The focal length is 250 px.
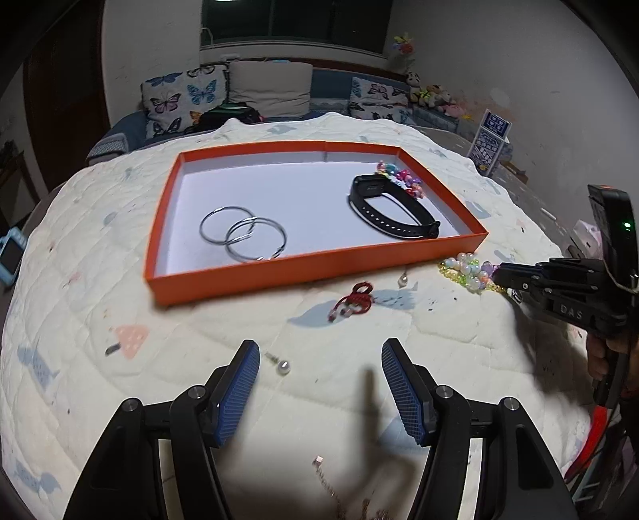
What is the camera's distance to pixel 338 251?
157 mm

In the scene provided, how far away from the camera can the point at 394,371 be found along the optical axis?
0.308 ft

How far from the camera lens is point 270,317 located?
0.155 m

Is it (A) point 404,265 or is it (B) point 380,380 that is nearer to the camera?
(B) point 380,380

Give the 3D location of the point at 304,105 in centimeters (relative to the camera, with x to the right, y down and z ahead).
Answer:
(-11.4, -128.1, 149.3)

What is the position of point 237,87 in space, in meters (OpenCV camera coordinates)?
(-0.570, -1.314, 1.241)

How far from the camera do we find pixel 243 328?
0.147m

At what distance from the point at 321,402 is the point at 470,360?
0.113 metres

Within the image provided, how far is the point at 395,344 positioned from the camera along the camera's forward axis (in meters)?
0.106

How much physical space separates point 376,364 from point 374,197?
0.186 metres

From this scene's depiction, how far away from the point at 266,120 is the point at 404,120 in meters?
1.162

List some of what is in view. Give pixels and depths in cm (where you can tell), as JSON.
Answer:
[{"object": "thin chain", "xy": [332, 486]}, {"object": "red charm", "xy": [354, 302], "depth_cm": 16.8}, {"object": "orange tray", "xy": [256, 278], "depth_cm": 15.3}, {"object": "pearl stud", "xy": [282, 367], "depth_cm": 13.5}]

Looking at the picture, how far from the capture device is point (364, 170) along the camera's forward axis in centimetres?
29.7

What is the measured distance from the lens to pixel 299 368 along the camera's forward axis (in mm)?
137

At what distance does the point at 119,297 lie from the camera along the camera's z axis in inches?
5.60

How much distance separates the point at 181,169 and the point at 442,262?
0.297m

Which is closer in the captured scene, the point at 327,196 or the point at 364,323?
the point at 364,323

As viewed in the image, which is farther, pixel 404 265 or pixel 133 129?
pixel 133 129
